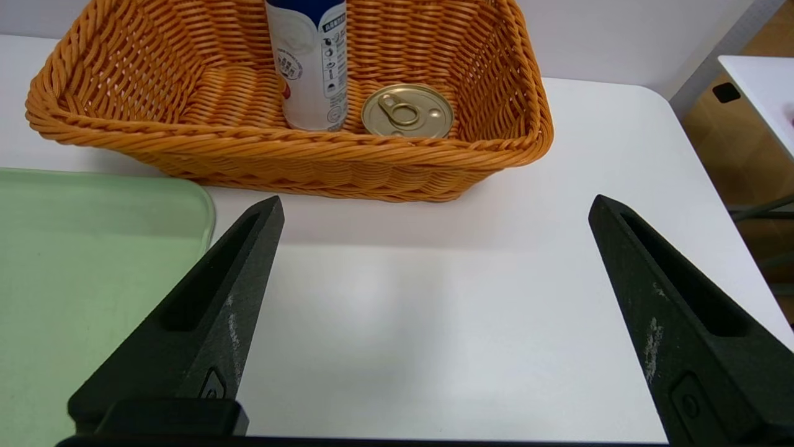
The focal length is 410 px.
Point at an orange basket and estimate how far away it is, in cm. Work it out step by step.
Pixel: (310, 155)
Opposite edges: (26, 101), (547, 101)
Size in pixels = 547 - 26 = 521 px
Physical size: about 29.8 cm
Depth = focal length * physical size / size in pixels = 410 * 29.8 / 521 = 23.5 cm
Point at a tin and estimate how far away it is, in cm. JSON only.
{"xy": [407, 111], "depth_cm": 30.1}
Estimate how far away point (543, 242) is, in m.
0.31
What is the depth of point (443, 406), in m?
0.24
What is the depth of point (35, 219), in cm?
27.5
